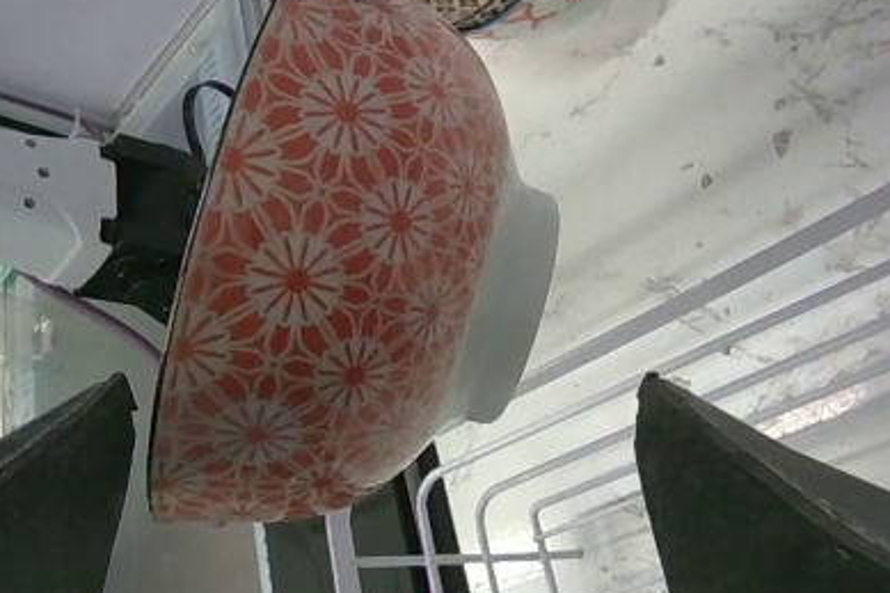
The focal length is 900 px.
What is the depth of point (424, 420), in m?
0.150
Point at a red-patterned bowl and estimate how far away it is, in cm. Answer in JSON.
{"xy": [364, 282], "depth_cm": 13.1}
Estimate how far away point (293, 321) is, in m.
0.129
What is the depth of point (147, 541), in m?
0.653
